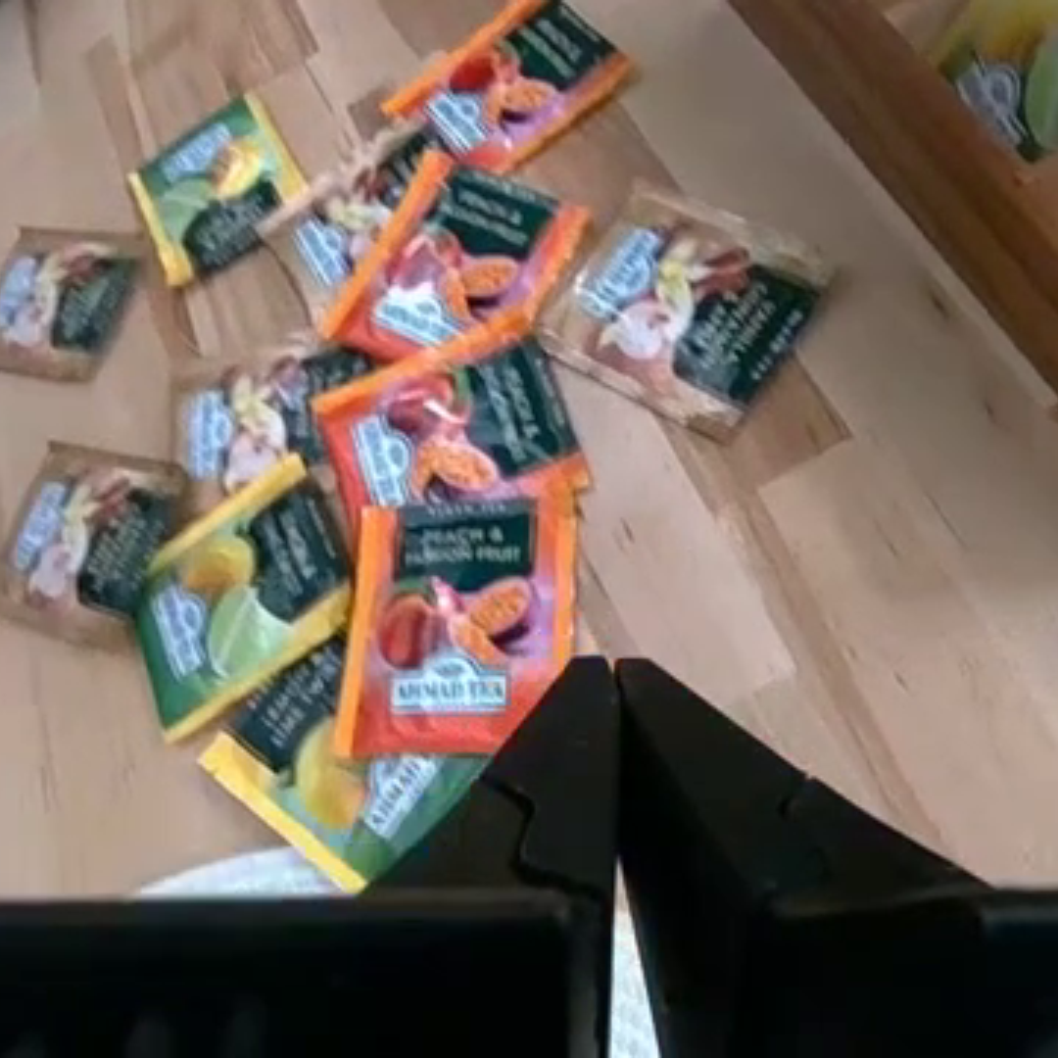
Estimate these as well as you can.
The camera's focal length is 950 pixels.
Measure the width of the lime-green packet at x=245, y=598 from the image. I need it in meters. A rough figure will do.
Approximately 0.08 meters.
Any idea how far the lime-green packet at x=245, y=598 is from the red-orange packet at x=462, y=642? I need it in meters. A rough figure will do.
Approximately 0.08 meters.
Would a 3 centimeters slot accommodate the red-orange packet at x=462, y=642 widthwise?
No.
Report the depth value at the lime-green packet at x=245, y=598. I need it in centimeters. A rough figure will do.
Approximately 29 centimeters.
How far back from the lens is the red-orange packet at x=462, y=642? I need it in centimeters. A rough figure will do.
Approximately 27 centimeters.
